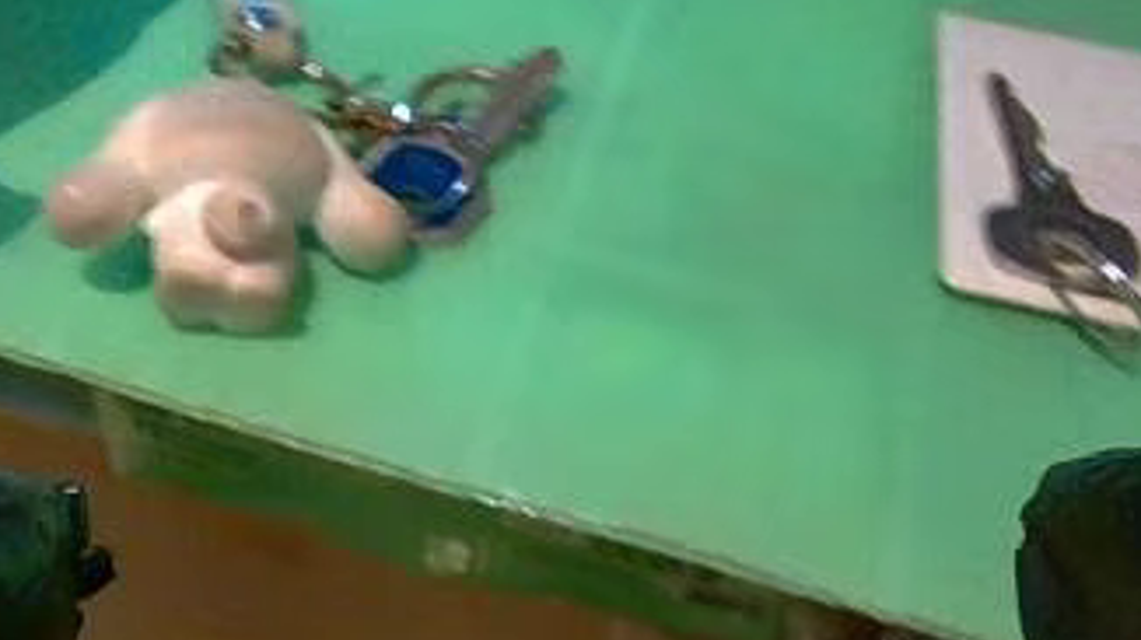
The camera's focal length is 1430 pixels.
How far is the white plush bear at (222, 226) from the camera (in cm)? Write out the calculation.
Physical size ≈ 3.7 cm
Endpoints: (157, 292), (322, 126)
Size in pixels = √((322 − 157)² + (292 − 126)²) = 234 px
Distance from the camera = focal length × physical size / size in pixels = 1430 × 3.7 / 234 = 22.6 cm
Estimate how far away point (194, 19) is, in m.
0.269
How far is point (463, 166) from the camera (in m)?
0.245
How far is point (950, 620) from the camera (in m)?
0.203
